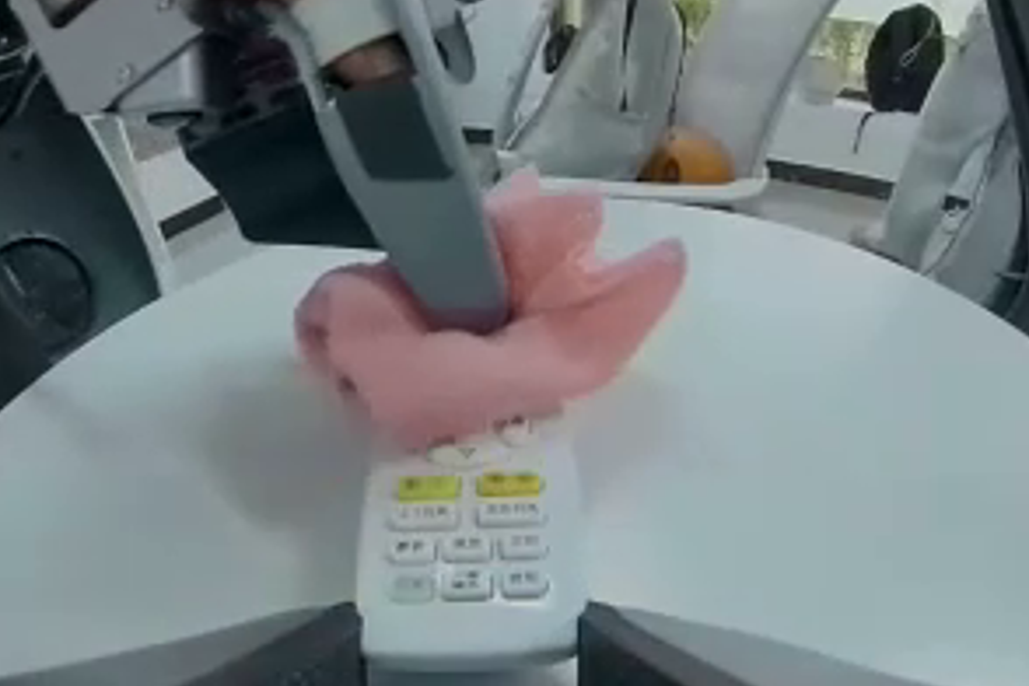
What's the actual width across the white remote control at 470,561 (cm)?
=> 5.0 centimetres.
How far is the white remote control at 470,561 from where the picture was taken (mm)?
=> 112 millimetres.
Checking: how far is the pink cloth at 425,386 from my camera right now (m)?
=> 0.135 metres.
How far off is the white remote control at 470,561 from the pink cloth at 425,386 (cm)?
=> 4.5 centimetres.
